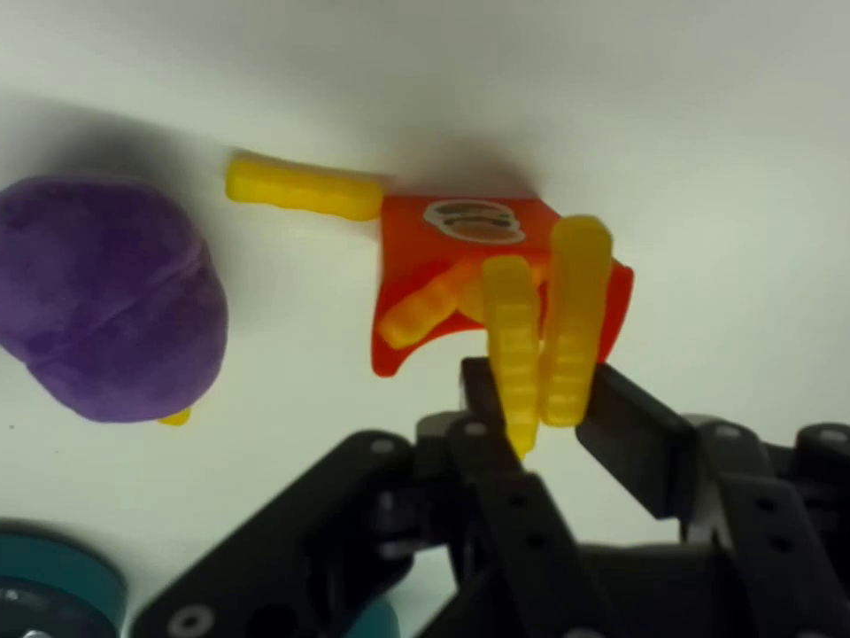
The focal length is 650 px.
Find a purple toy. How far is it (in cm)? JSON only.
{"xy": [88, 297], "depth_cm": 18.0}
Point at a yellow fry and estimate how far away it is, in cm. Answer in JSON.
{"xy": [421, 308], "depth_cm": 19.9}
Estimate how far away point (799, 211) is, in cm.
26.4
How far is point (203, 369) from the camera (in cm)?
21.1
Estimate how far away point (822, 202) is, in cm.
26.3
